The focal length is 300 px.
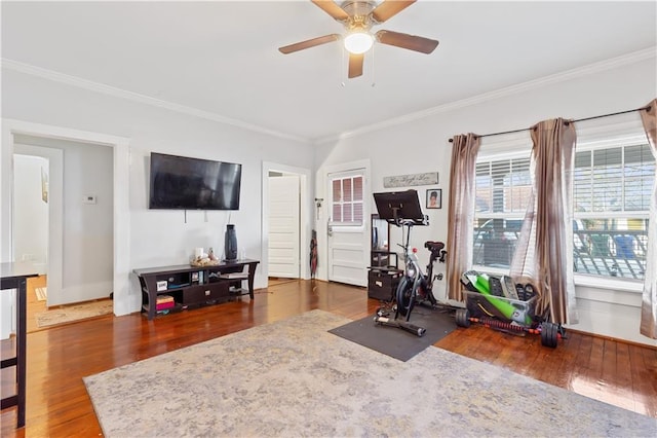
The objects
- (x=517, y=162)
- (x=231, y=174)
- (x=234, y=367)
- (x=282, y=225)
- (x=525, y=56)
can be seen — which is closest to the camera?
(x=234, y=367)

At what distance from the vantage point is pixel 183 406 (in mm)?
1947

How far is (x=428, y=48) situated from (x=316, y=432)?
2686 millimetres

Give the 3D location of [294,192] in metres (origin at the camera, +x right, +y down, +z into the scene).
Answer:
(-0.70, -0.53, 6.17)

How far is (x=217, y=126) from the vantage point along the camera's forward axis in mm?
4711

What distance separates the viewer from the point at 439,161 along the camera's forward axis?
433cm

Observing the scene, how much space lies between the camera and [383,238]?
5.06 metres

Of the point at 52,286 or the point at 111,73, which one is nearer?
the point at 111,73

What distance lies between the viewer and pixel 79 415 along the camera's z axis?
188cm

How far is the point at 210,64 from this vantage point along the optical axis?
3133mm

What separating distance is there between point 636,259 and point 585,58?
2052 millimetres

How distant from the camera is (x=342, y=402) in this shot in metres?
2.00

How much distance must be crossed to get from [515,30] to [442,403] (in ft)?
9.71

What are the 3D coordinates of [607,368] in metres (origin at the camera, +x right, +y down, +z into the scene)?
(2.28, 1.22, 2.49)

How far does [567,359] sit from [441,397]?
143cm

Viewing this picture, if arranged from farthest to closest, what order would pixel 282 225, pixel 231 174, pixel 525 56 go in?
pixel 282 225
pixel 231 174
pixel 525 56

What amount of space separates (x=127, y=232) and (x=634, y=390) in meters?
5.12

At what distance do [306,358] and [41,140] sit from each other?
4.63 m

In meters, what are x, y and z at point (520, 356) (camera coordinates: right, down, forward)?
(1.70, 1.21, 2.68)

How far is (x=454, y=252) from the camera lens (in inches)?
156

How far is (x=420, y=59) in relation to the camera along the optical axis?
3.02m

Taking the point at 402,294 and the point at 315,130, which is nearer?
the point at 402,294

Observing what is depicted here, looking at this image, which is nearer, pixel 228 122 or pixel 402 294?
pixel 402 294
